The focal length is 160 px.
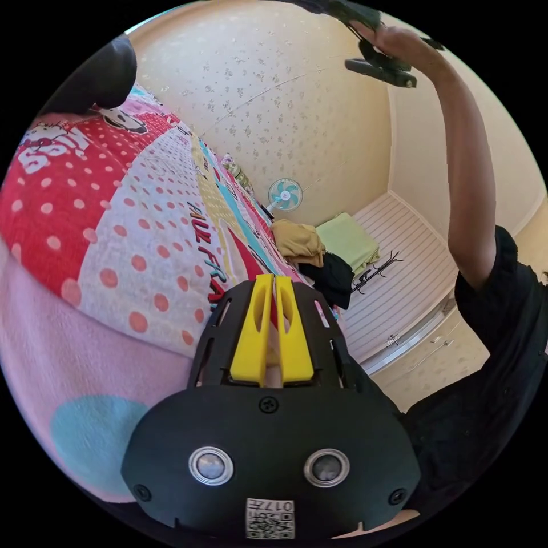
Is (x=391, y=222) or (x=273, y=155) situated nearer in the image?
(x=273, y=155)

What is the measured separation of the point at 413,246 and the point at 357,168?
168.9 centimetres

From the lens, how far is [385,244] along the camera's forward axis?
8.286ft

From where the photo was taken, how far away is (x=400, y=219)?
2470 mm

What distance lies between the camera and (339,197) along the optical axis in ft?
7.992

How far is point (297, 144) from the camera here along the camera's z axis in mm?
1483

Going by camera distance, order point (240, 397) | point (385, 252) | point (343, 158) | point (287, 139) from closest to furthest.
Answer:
point (240, 397)
point (287, 139)
point (343, 158)
point (385, 252)

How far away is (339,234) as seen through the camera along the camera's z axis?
2.621 m

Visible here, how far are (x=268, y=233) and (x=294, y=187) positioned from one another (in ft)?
3.884

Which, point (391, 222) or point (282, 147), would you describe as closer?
point (282, 147)

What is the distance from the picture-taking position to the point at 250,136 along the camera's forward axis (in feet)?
4.107

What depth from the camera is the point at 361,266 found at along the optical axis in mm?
2503

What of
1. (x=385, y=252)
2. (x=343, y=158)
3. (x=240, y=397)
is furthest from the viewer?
(x=385, y=252)

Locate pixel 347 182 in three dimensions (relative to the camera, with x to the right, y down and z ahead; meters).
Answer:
(1.157, -1.583, 2.218)

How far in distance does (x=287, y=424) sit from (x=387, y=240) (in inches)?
129.74

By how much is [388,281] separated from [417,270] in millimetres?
597

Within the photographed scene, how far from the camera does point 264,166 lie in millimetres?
1598

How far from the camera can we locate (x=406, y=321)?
81.73 inches

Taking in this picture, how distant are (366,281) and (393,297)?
0.571 metres

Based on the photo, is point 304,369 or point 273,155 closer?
point 304,369

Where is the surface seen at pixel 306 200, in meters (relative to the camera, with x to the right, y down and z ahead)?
(0.437, -1.200, 2.244)

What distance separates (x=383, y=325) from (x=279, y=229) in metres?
2.467

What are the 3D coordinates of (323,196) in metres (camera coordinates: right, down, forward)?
(0.743, -1.319, 2.311)
